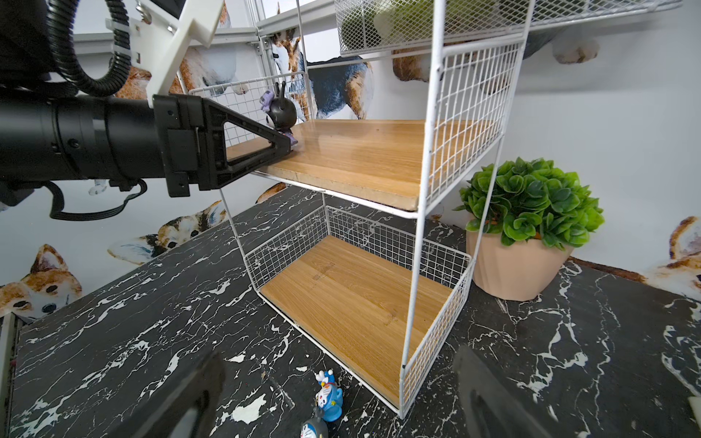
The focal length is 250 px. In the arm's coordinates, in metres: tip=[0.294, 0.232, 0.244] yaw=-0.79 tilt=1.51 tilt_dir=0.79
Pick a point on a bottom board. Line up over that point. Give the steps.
Bottom board: at (341, 291)
Spot straight below the gripper: below the image
Gap right in the image ≈ -0.026 m
Gap up in the image ≈ 0.251 m
Image right, in the arm's axes = (cos(yaw), sin(yaw)) = (cos(-0.79), sin(-0.79)) = (0.704, -0.710)
Image up, in the arm's axes = (-sin(yaw), cos(yaw)) = (0.710, 0.704)
Move = gap right · image right + gap up · image up = -0.026 · (0.704, -0.710) + 0.251 · (0.710, 0.704) = (0.160, 0.195) m
Goal = tip + move = (0.294, 0.232) + (0.160, 0.195) = (0.454, 0.427) m
Distance to move = √(0.160² + 0.195²) = 0.252 m
Lined up to begin with (within 0.02 m)? 0.252 ≥ 0.02, so no
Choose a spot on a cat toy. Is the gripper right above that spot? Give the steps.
Cat toy: at (276, 105)
Spot straight below the gripper: below the image
Gap right in the image ≈ -0.058 m
Gap up in the image ≈ 0.211 m
Image right, in the arm's axes = (cos(yaw), sin(yaw)) = (cos(-0.79), sin(-0.79)) = (0.704, -0.710)
Image up, in the arm's axes = (-sin(yaw), cos(yaw)) = (0.710, 0.704)
Move = gap right · image right + gap up · image up = -0.058 · (0.704, -0.710) + 0.211 · (0.710, 0.704) = (0.109, 0.190) m
Goal = tip + move = (0.294, 0.232) + (0.109, 0.190) = (0.403, 0.422) m
Distance to move = √(0.109² + 0.190²) = 0.219 m
Lined up (within 0.02 m)? 0.219 ≥ 0.02, so no
